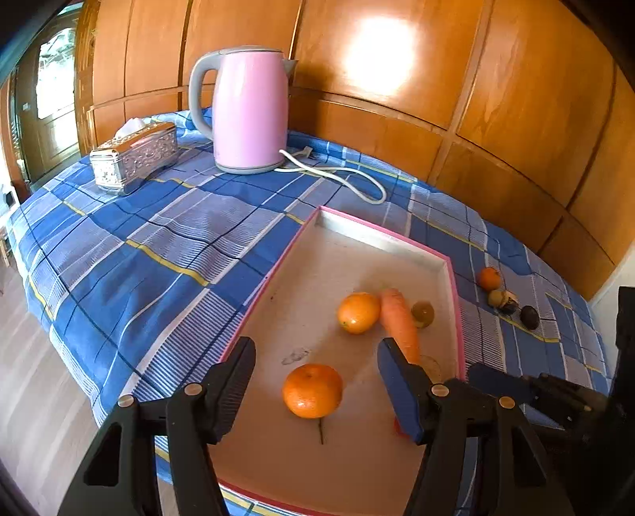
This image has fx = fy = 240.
Estimate how far from the lens the pink kettle at (250,111) is. Use mm. Leave out the unit. 332
Estimate how far from the lens the stemmed tangerine at (312,391) is. Use mm. Leave out the unit. 141
Estimate how far from the lens the blue plaid tablecloth at (150,253) is. Use mm. Leave out the unit. 242
Estimate how far from the lens the silver tissue box at (133,159) is. Use mm. Leave out the unit. 311
Estimate how far from the lens the point at (338,370) is. Use mm. Leave out the unit. 190
Estimate how far from the lens the point at (252,335) is. Use mm. Leave out the unit. 191
